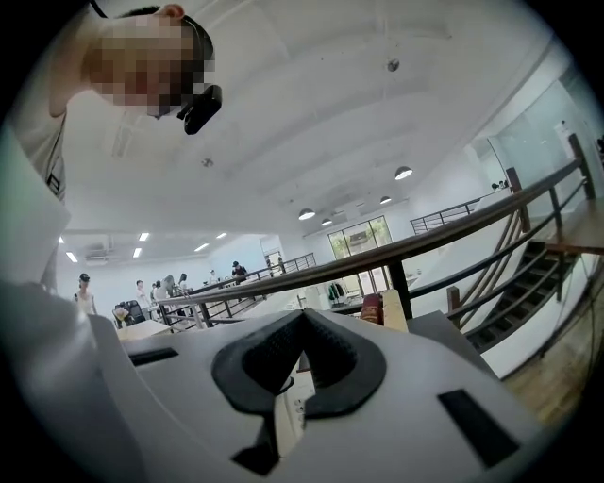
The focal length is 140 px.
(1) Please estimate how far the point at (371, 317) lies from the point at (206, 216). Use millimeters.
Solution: 4061 mm
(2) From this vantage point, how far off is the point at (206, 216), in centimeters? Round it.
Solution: 326 cm
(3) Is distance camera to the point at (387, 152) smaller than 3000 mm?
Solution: Nope
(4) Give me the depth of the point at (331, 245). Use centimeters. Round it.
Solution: 793 cm
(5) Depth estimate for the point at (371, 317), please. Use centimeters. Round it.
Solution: 30 cm
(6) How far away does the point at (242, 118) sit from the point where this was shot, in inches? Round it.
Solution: 80 in
